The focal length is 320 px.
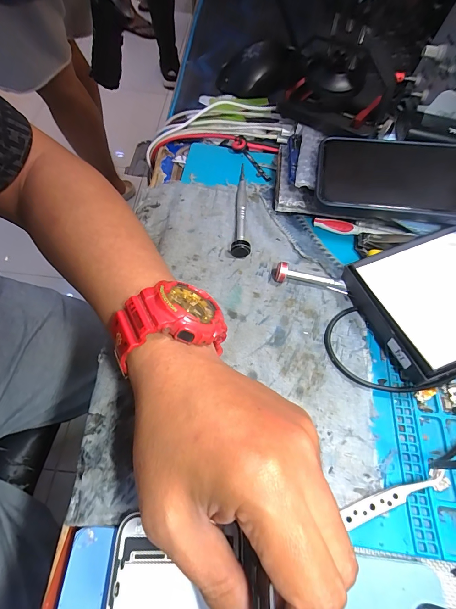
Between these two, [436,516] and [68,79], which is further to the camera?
[68,79]

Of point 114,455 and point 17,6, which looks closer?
point 114,455

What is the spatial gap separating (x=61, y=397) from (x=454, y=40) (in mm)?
658

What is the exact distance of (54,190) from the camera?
0.249 metres

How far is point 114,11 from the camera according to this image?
2.285 ft

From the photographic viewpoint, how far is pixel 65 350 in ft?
1.489

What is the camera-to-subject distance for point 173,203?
0.314 m

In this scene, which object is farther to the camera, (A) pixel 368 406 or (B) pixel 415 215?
(B) pixel 415 215

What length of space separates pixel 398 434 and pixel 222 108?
38.4 centimetres

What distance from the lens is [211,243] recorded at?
0.968 feet

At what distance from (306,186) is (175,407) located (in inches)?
9.24

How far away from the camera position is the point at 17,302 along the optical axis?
0.454 m

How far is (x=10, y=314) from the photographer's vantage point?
441 mm

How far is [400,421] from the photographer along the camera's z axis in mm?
233

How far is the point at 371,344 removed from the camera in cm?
25.8

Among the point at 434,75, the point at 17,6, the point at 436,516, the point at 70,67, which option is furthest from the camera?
the point at 70,67

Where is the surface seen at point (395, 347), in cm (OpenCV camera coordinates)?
(12.1, 3.1, 23.5)

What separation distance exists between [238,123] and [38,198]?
0.249m

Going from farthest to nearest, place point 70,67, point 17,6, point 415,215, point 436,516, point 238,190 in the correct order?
point 70,67 → point 17,6 → point 238,190 → point 415,215 → point 436,516

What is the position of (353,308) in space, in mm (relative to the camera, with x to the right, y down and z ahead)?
(106, 3, 272)

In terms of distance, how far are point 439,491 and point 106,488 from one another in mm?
210

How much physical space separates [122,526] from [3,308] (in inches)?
15.05

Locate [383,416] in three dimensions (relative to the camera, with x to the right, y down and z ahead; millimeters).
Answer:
(110, 79, 231)
